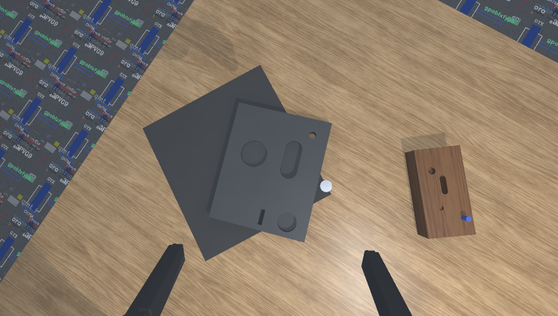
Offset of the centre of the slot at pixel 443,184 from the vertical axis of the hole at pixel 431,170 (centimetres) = 2.7 centimetres
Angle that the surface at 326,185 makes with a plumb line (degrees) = 90°
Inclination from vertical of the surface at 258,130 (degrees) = 90°
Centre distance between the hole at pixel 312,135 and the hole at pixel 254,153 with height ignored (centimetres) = 10.3 centimetres
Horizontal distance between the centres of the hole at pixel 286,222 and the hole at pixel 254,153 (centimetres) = 12.5 centimetres
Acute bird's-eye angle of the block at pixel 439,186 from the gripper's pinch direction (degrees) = 82°
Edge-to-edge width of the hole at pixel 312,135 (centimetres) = 1.2 centimetres
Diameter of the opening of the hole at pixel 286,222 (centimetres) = 3.1 centimetres
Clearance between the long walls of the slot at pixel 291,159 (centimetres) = 2.8 centimetres
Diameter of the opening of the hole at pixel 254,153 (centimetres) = 4.4 centimetres
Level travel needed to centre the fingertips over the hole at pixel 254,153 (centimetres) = 10.7 centimetres
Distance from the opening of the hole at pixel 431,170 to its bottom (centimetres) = 0.8 centimetres
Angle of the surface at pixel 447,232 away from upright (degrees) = 90°
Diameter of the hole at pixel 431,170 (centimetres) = 1.1 centimetres
